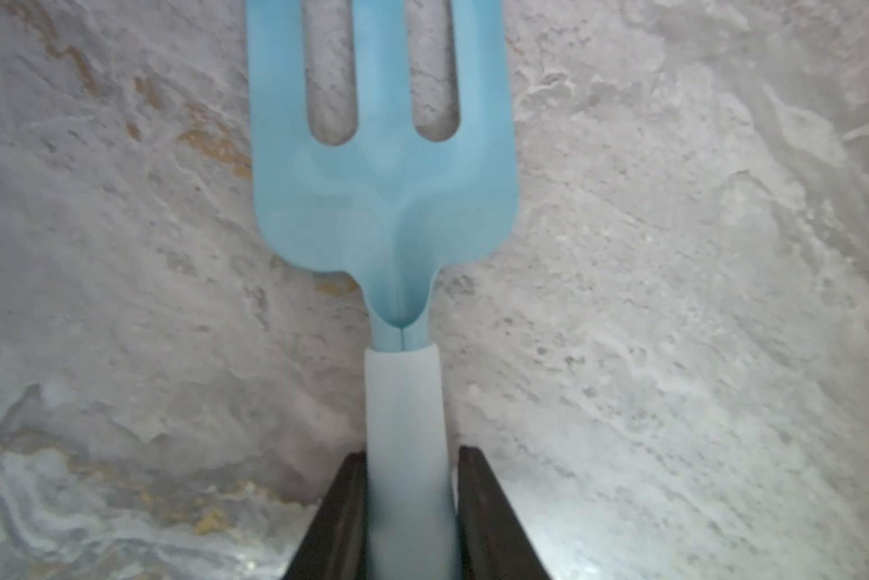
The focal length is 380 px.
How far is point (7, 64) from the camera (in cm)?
9.0
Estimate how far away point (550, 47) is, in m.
0.104
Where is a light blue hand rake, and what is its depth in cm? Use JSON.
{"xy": [390, 206], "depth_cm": 9.5}
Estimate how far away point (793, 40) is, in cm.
11.2
